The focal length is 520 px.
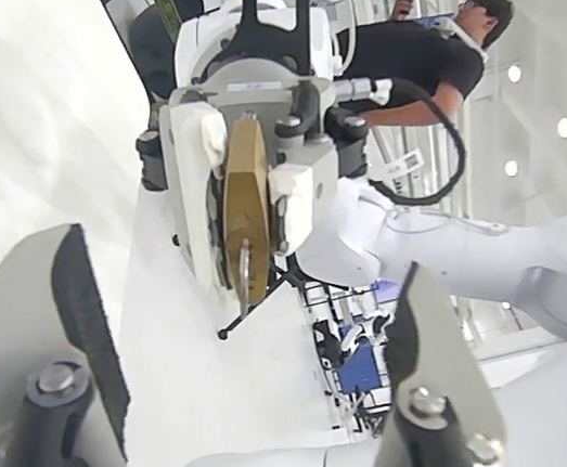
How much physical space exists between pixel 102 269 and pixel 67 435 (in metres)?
0.380

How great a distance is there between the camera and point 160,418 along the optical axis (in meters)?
1.910

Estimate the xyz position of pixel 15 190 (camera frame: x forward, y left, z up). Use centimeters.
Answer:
(34.8, 18.3, 3.0)

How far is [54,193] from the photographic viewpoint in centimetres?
39.7

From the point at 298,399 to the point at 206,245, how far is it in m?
4.629

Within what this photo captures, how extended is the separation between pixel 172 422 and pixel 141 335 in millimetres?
385

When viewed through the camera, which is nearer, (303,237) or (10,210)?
(303,237)

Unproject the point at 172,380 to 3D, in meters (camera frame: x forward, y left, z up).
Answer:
(2.127, 0.465, -0.619)

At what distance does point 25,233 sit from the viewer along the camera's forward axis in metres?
0.343

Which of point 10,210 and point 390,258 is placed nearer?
point 10,210

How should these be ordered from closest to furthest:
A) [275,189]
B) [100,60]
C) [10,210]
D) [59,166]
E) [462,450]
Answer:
[462,450]
[275,189]
[10,210]
[59,166]
[100,60]

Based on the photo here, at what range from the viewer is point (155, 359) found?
2019 millimetres

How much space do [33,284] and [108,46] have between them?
0.566 meters

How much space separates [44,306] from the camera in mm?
94

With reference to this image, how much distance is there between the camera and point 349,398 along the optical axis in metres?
5.200

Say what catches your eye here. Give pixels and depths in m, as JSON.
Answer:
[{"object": "key", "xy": [246, 270], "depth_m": 0.147}, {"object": "lock", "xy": [240, 191], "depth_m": 0.137}]

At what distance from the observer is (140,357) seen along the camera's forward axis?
189.4 cm

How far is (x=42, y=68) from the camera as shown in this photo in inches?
17.04
